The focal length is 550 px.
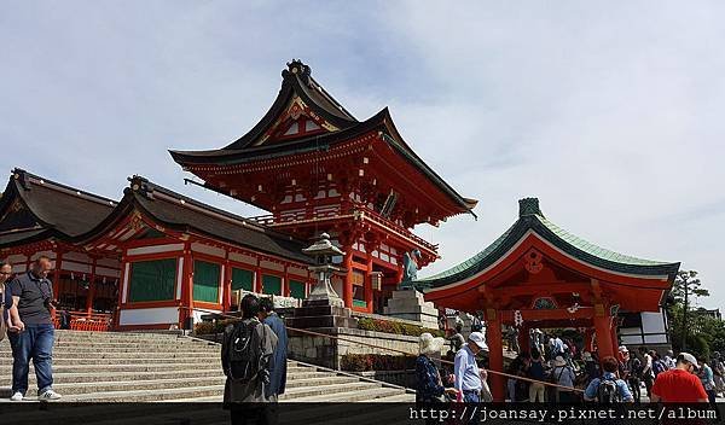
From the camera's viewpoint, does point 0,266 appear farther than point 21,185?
No

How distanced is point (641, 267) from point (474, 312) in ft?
14.0

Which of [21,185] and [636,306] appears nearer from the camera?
[636,306]

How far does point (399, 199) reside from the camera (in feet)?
101

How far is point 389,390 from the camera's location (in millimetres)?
12422

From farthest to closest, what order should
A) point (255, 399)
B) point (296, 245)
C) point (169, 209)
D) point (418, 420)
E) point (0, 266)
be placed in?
point (296, 245) → point (169, 209) → point (418, 420) → point (0, 266) → point (255, 399)

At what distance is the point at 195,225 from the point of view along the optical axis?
19453 millimetres

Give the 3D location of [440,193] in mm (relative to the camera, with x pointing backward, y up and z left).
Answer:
(-31953, 1091, -4541)

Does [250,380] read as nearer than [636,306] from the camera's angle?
Yes

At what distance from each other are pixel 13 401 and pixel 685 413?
23.6ft

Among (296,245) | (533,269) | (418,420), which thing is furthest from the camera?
(296,245)

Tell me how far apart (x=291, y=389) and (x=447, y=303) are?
13.6ft

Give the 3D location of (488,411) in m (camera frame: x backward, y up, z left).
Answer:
(-7.79, -2.82, -1.79)

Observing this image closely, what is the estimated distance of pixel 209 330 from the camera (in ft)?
52.9

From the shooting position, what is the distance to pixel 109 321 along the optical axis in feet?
71.6

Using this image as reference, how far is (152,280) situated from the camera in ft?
65.1

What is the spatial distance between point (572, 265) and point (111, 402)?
8.28 metres

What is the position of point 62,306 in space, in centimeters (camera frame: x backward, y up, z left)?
(-2127, -363, 1164)

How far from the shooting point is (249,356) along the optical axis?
450 centimetres

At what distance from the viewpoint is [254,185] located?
28.1m

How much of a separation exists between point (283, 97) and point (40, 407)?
23748 millimetres

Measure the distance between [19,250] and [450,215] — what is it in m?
23.2

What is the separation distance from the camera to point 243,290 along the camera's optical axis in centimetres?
2091
